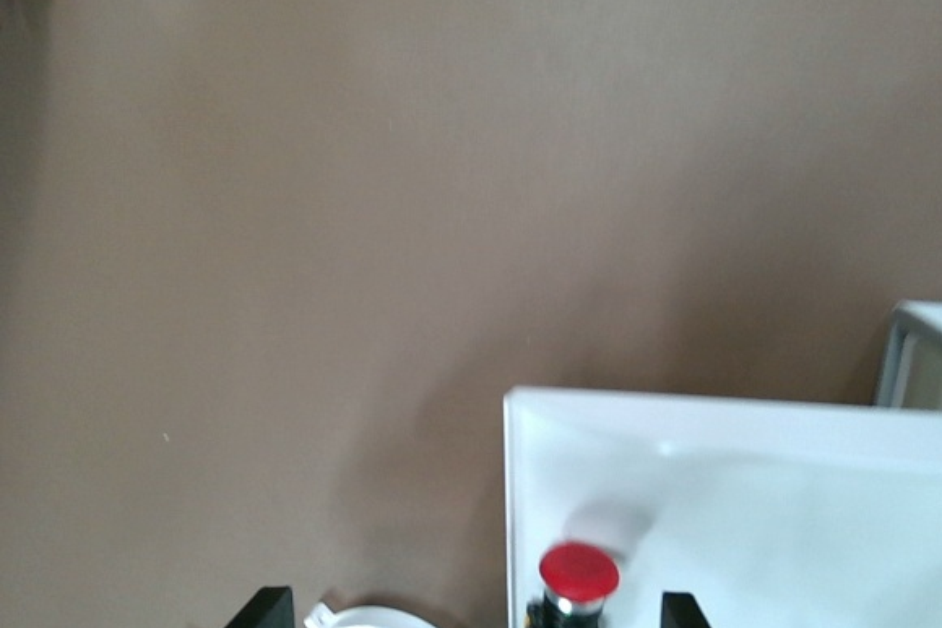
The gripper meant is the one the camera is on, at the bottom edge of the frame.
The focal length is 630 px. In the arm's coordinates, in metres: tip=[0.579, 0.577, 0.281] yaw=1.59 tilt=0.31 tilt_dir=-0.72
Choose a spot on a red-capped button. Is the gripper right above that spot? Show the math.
Red-capped button: pixel (579, 572)
Spot straight below the gripper: (592, 327)
Offset right in the picture ~ 0.011 m (as if seen from straight overhead; perspective puts the point's pixel left of the landing spot)
Offset up in the picture ~ -0.085 m
Picture right, in the arm's axes = (cos(yaw), sin(yaw)) = (cos(1.59), sin(1.59)) = (-0.019, 1.000)
Picture up, in the arm's axes = (-sin(yaw), cos(yaw)) = (-1.000, -0.019)
Move = offset right * picture right + offset up * picture up = 0.011 * (-0.019, 1.000) + (-0.085) * (-1.000, -0.019) = (0.085, 0.013) m
New position = tip + move = (0.579, 0.577) + (0.085, 0.013) = (0.664, 0.590) m
Length of the move = sqrt(0.085**2 + 0.013**2) = 0.086 m
Lined up (within 0.02 m)? 0.086 >= 0.02, so no
